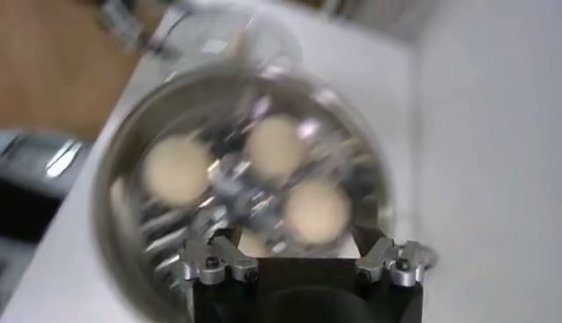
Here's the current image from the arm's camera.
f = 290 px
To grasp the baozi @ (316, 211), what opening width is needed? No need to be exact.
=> 69 mm
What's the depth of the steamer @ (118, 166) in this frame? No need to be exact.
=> 290 mm
